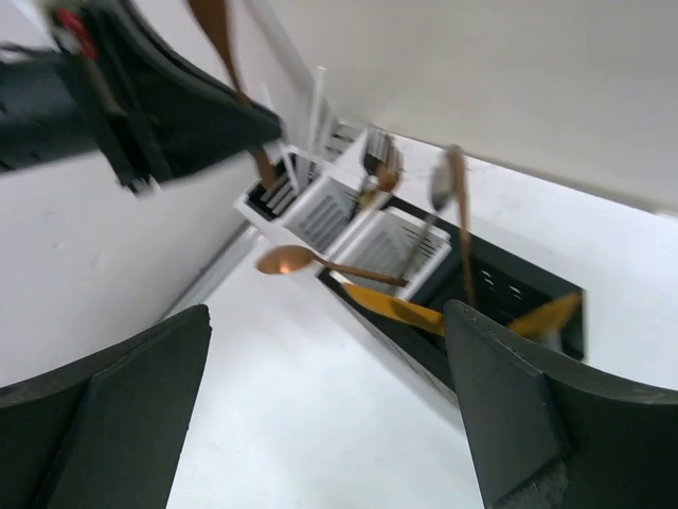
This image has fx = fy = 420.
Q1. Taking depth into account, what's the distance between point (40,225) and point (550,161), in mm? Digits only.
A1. 658

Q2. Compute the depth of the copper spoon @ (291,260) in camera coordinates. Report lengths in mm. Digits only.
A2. 355

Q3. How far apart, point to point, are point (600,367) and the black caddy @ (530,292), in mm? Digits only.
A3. 130

